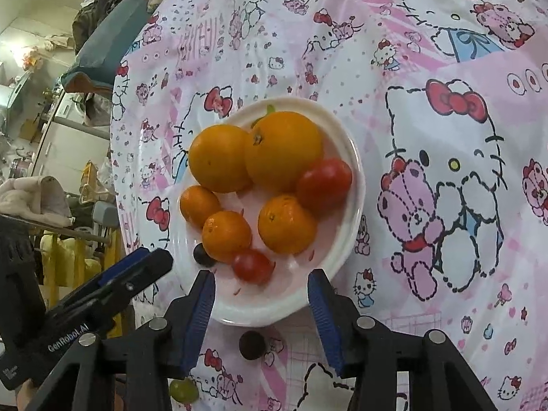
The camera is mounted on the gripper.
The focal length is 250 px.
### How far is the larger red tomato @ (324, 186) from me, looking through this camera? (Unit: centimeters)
About 14.6 centimeters.

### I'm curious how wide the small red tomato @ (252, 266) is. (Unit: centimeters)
About 3.3 centimeters.

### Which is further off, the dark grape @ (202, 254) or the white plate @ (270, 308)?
The dark grape.

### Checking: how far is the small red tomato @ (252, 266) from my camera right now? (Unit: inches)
About 7.0 inches.

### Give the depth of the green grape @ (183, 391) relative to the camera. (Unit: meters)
About 0.196 meters.

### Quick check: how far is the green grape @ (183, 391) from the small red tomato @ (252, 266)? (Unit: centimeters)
About 15.9 centimeters.

